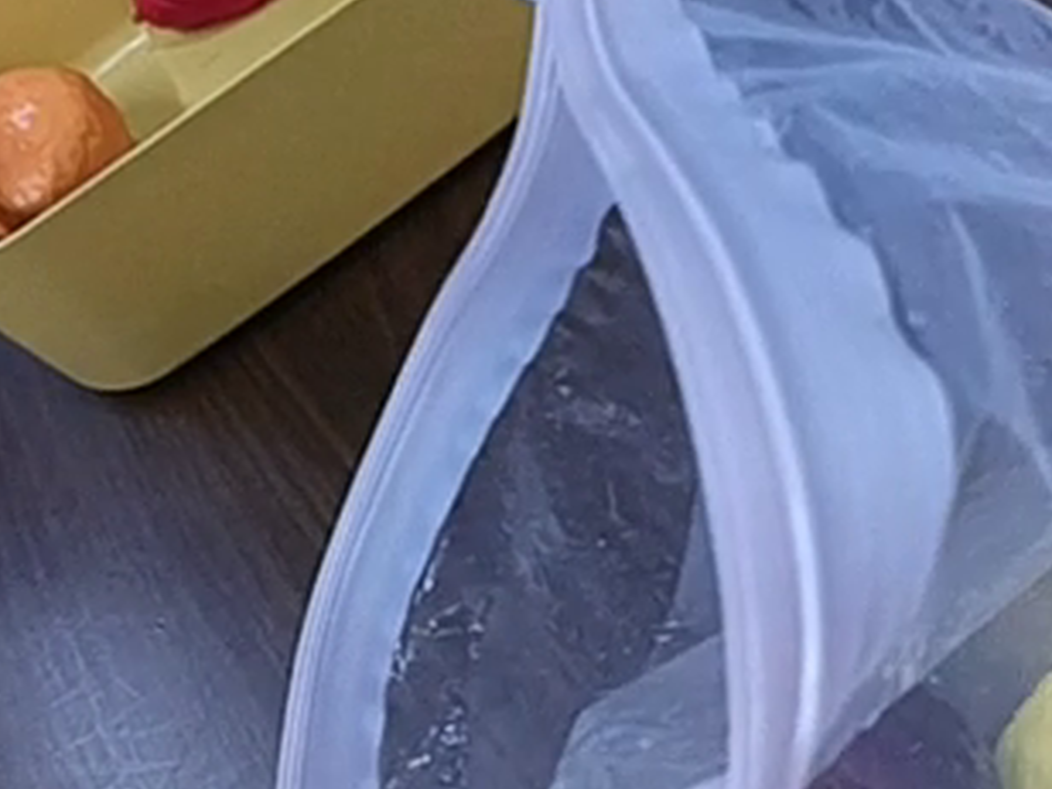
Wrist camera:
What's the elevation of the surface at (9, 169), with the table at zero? 58 millimetres
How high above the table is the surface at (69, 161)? 52 millimetres
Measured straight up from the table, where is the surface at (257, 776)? 0 millimetres
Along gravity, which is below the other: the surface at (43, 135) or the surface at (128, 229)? The surface at (43, 135)
